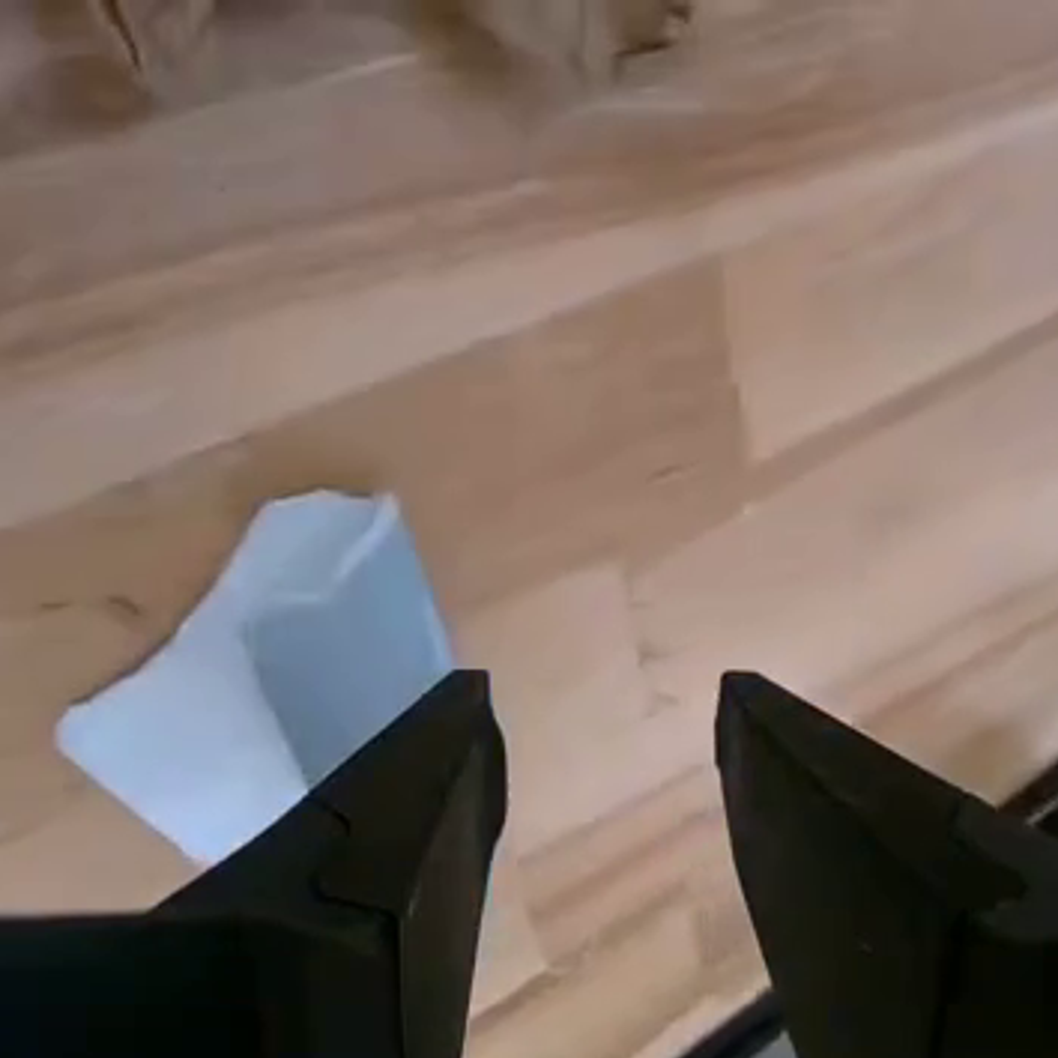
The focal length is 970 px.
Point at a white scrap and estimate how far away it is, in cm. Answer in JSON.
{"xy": [264, 673], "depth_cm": 15.3}
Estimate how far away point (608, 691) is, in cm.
19.5
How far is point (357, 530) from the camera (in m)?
0.154
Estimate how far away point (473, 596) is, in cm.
17.3
